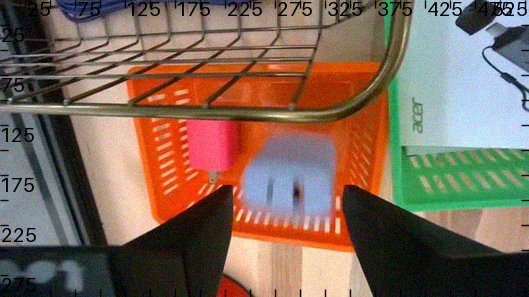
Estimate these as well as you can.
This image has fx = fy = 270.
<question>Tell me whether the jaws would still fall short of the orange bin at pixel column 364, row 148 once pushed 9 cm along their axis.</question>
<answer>No.</answer>
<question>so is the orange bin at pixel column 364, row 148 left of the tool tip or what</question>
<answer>No.</answer>
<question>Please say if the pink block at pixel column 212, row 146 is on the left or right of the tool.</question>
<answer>Left.</answer>
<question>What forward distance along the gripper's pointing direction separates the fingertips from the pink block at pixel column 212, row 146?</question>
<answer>8.5 cm.</answer>
